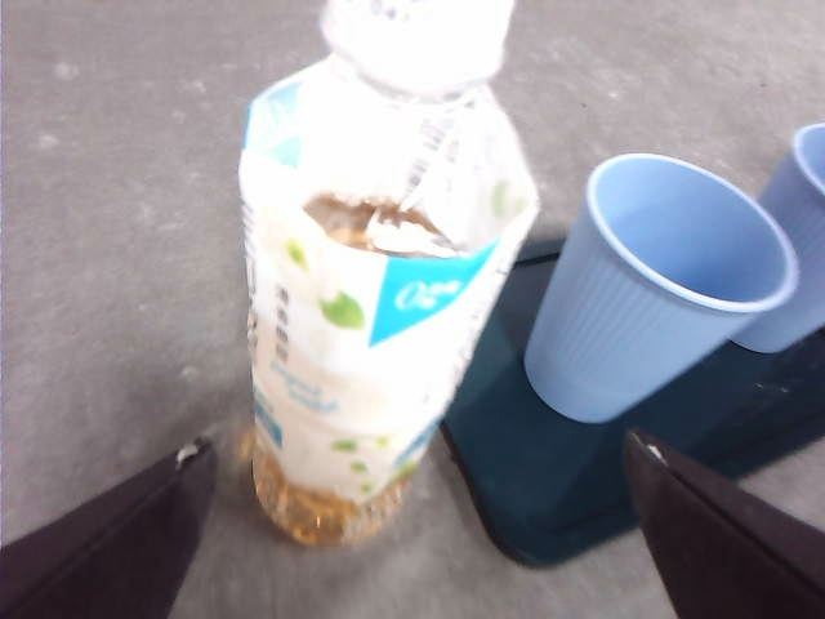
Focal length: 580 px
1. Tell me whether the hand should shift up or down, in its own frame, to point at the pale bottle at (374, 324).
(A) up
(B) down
(A) up
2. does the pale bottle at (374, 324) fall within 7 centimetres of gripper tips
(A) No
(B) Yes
(B) Yes
